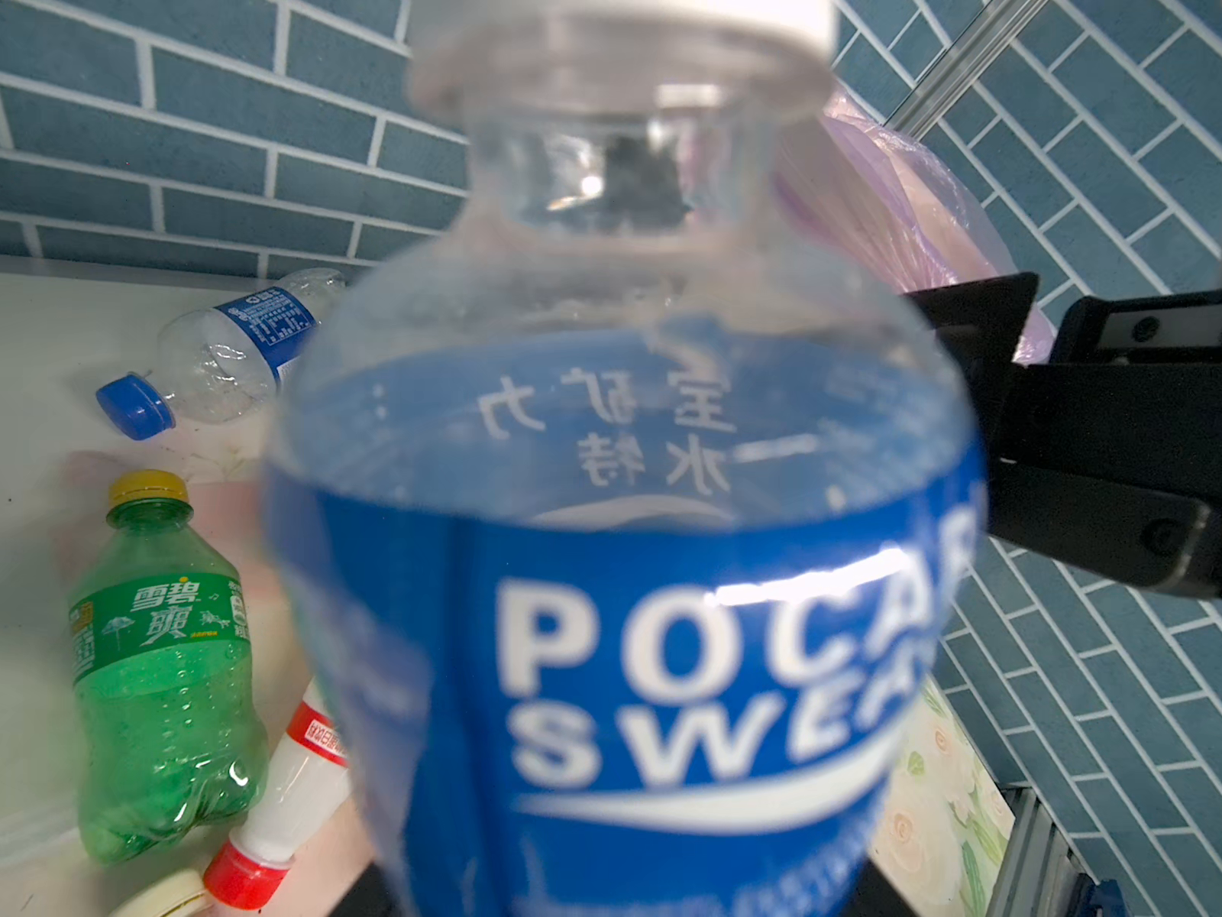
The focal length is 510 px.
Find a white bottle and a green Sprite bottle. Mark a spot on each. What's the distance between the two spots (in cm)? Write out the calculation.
White bottle: pixel (229, 348), depth ≈ 30.2 cm
Green Sprite bottle: pixel (157, 613), depth ≈ 22.0 cm
Offset in the image plane ≈ 13.2 cm
Depth offset = 30.2 - 22.0 = 8.2 cm
Distance = sqrt(offset in the image plane^2 + depth offset^2) = sqrt(13.2^2 + 8.2^2) = 15.5 cm
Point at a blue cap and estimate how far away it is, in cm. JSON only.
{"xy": [132, 403], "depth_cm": 27.6}
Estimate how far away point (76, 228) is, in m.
0.331
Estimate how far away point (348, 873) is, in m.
0.261
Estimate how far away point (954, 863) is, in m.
0.521
